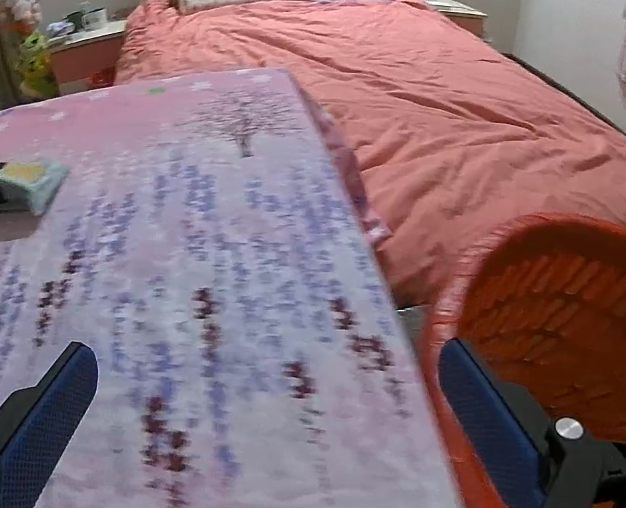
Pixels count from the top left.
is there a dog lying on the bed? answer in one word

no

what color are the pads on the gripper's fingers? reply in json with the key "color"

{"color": "blue"}

What's the depth of the surface at (x=462, y=367) in this frame, in cm? Digits only.

10.3

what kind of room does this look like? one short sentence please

it looks like a bedroom.

Can you tell me whether the surface at (x=332, y=253) or the orange basket at pixel (x=604, y=327) is closer to the camera?

surface at (x=332, y=253)

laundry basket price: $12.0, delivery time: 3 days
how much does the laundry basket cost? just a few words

it costs $12.0

please estimate depth for the surface at (x=330, y=140)
In cm, please. Digits only.

33.5

